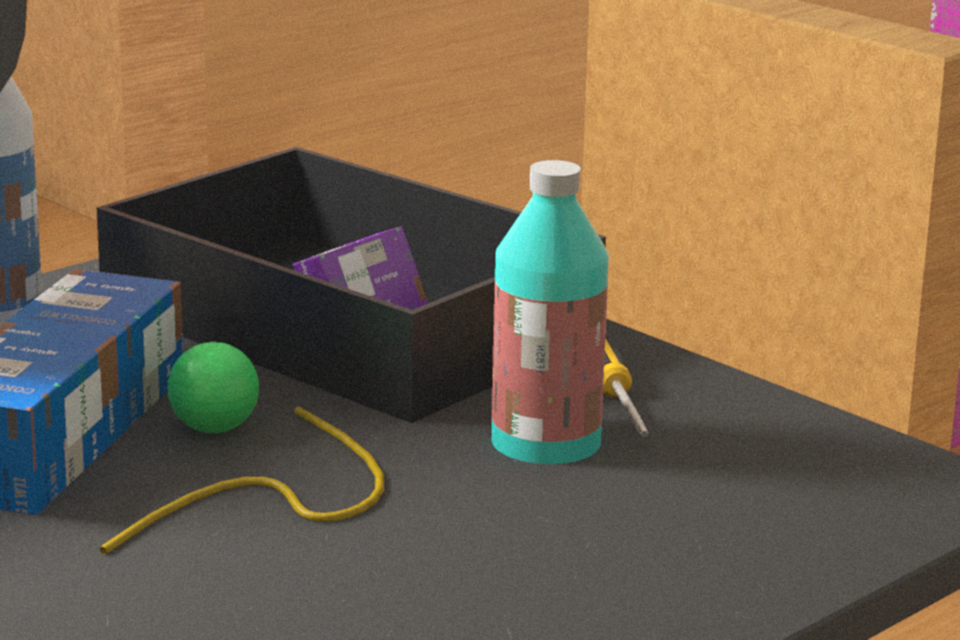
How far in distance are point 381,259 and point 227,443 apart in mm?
202

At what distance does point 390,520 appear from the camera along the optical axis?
128.5 cm

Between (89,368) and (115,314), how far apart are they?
0.242 ft

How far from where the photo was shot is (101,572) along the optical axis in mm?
1220

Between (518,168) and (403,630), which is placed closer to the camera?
(403,630)

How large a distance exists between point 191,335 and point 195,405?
0.177 metres

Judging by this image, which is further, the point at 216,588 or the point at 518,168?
the point at 518,168

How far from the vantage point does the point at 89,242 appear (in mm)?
3718

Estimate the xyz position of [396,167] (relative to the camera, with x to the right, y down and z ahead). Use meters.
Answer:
(-0.156, -0.285, 4.132)

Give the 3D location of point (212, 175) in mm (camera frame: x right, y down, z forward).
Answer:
(-198, -107, 1636)

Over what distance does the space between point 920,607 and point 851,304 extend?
56.59 inches

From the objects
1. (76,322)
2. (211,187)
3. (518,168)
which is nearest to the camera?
(76,322)

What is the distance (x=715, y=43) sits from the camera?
2723 mm

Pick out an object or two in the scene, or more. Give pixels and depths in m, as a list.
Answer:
- bottle (550, 325): 1.326 m

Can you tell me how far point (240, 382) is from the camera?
136.7 centimetres

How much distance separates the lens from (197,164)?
380.8cm

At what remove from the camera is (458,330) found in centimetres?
142.5

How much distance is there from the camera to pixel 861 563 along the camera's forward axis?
4.092 ft
